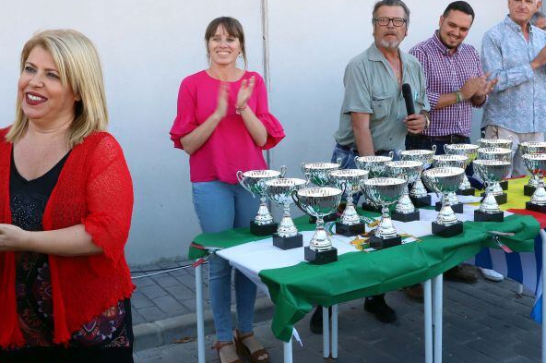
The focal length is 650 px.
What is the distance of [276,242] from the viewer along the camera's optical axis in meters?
3.09

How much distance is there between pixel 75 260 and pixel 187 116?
1721 millimetres

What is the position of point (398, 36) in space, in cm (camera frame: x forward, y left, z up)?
(424, -82, 94)

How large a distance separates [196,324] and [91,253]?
2070mm

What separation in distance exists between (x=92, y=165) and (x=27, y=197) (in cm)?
24

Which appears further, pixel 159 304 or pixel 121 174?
pixel 159 304

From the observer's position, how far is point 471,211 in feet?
11.9

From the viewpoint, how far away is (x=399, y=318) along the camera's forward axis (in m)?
4.45

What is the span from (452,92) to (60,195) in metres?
3.45

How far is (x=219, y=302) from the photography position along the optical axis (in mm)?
3669

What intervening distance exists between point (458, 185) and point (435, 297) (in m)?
0.59

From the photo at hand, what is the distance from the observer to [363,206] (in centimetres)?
380

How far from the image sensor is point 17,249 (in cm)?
186

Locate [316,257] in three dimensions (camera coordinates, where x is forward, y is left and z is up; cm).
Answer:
(281, -18, -32)

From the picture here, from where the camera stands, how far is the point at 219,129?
143 inches

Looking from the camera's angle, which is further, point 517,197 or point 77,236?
point 517,197

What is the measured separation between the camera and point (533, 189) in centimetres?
385

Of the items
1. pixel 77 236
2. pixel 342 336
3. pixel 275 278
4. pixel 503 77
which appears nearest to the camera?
pixel 77 236

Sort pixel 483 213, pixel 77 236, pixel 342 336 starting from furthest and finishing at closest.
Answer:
pixel 342 336, pixel 483 213, pixel 77 236

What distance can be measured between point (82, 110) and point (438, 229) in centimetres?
184

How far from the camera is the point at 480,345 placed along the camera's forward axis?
4.03 metres

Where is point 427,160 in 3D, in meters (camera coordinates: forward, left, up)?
(3.82, -0.89, 0.13)

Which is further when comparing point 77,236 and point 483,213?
point 483,213
